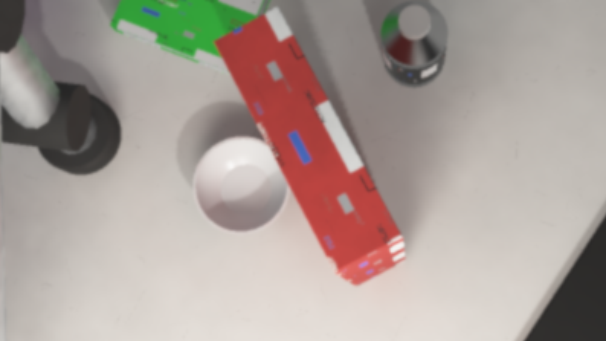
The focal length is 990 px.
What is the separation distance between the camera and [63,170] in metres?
1.062

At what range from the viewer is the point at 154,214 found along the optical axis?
1.074m

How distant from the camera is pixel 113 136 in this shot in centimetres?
106.0

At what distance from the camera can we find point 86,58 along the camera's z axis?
3.638ft

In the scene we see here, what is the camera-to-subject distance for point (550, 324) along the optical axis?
100.0cm

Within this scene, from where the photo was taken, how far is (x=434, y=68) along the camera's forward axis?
1.008m
